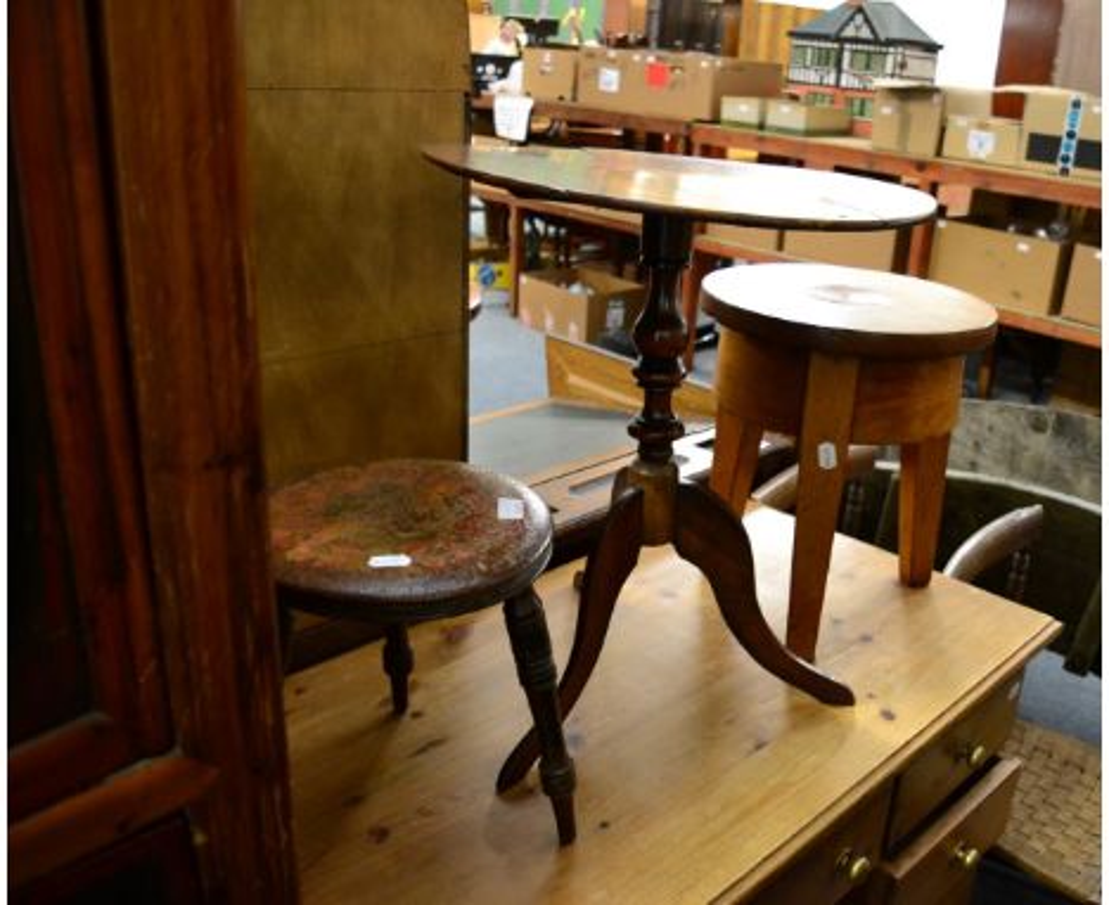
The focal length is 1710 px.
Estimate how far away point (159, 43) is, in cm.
120.9
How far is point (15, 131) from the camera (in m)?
1.167
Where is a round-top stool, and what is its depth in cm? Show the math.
Position in the image: (840, 396)
Endpoints: (811, 657), (840, 268)
Apparent size = √((840 − 811)² + (657 − 268)²) = 390 px
Physical size ≈ 46.0 cm
Depth = focal length × physical size ÷ apparent size = 1710 × 46.0 ÷ 390 = 201.7 cm
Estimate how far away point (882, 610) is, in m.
2.291
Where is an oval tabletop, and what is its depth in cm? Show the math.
Position in the image: (690, 188)
Endpoints: (425, 155), (932, 212)
Apparent size = √((932 − 425)² + (212 − 155)²) = 510 px
Physical size ≈ 53.0 cm
Depth = focal length × physical size ÷ apparent size = 1710 × 53.0 ÷ 510 = 177.7 cm
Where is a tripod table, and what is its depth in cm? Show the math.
Position in the image: (662, 368)
Endpoints: (520, 780), (686, 159)
Apparent size = √((686 − 520)² + (780 − 159)²) = 643 px
Physical size ≈ 71.6 cm
Depth = focal length × physical size ÷ apparent size = 1710 × 71.6 ÷ 643 = 190.4 cm
